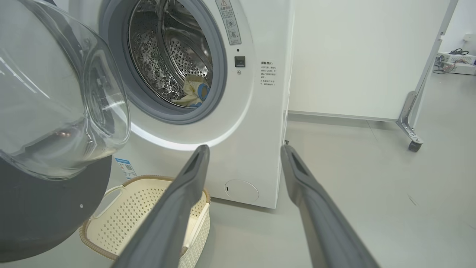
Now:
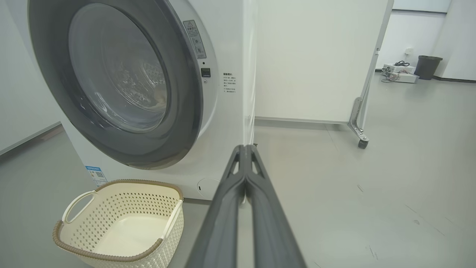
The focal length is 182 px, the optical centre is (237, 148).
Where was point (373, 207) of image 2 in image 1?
[428, 224]
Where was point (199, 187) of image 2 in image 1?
[227, 188]
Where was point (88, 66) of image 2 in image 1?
[116, 57]
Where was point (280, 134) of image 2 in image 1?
[315, 131]
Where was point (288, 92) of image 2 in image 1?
[327, 83]
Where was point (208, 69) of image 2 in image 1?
[243, 57]
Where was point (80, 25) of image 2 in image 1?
[107, 11]
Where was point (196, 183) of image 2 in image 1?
[224, 184]
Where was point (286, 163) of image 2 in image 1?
[321, 164]
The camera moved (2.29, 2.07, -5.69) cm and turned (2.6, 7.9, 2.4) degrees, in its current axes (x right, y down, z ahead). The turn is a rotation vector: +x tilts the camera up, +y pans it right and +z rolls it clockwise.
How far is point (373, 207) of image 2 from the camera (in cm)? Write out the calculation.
In image 1: (428, 224)
Lens distortion: too large to triangulate
Estimated depth ≈ 64.1 cm
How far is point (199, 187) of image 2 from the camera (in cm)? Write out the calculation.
In image 1: (227, 188)
Lens distortion: small
With the camera's turn undone = (227, 188) rotated by (-2.6, -7.9, -2.4) degrees = (203, 198)
Disparity in y = 198 − 187 = 11 px
Pixels from centre = 198 − 148 = 50 px
Depth = (focal length × move down − pixels from centre × move ahead) / disparity = (182 × 2.07 − 50 × (-5.69)) / 11 = (376.74 − (-284.5)) / 11 = 661.24 / 11 = 60.1 cm
